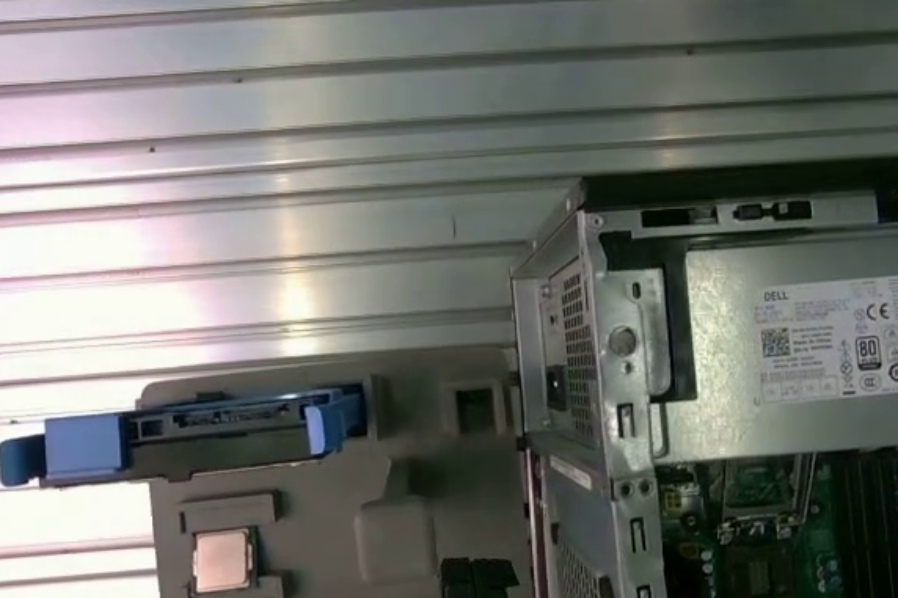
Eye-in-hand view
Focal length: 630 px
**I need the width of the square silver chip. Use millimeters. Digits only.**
34

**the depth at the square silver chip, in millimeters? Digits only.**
356

